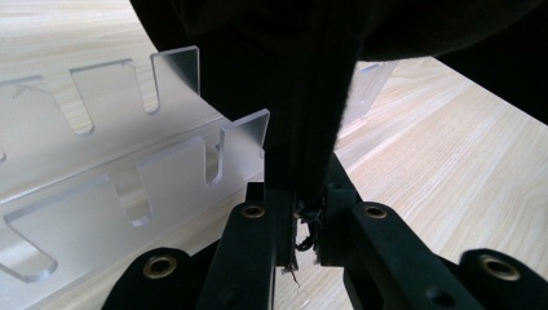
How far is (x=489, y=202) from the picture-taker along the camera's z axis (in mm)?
241

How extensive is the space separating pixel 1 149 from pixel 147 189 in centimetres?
7.9

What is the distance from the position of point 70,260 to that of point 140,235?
0.102ft

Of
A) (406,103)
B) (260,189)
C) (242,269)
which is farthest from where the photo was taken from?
(406,103)

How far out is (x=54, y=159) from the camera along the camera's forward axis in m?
0.16

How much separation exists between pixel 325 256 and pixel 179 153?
0.07 meters

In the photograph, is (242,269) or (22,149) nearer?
(242,269)

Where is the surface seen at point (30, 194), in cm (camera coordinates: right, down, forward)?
(-13.5, 2.2, 15.4)

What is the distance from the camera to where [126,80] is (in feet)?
0.49

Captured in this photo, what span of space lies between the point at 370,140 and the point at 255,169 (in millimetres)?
131

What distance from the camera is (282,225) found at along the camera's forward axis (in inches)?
3.23

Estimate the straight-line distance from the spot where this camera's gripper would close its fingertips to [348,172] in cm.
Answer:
12.2

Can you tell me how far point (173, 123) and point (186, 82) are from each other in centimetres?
3.4

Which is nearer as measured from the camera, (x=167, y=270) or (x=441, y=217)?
(x=167, y=270)

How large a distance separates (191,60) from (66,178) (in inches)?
4.02

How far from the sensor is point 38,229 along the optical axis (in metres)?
0.09

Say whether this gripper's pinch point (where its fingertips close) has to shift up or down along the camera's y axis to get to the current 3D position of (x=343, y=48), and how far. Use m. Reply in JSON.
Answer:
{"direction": "up", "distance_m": 0.027}

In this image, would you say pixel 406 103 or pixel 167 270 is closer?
pixel 167 270

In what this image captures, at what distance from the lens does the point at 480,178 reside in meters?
0.26

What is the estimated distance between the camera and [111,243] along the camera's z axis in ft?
0.43

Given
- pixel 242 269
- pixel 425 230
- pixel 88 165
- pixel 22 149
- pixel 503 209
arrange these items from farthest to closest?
pixel 503 209 → pixel 425 230 → pixel 88 165 → pixel 22 149 → pixel 242 269

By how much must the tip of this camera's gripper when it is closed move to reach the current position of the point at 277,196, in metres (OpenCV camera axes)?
(-0.009, 0.005, -0.032)

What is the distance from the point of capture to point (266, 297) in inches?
1.91

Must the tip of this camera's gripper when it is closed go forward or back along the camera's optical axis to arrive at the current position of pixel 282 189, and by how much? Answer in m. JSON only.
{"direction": "back", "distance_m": 0.031}

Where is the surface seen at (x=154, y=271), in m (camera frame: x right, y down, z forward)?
(-0.025, 0.024, 0.058)

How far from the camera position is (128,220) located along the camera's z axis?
0.415 ft

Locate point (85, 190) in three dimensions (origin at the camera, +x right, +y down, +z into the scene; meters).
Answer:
(-0.065, 0.012, 0.097)
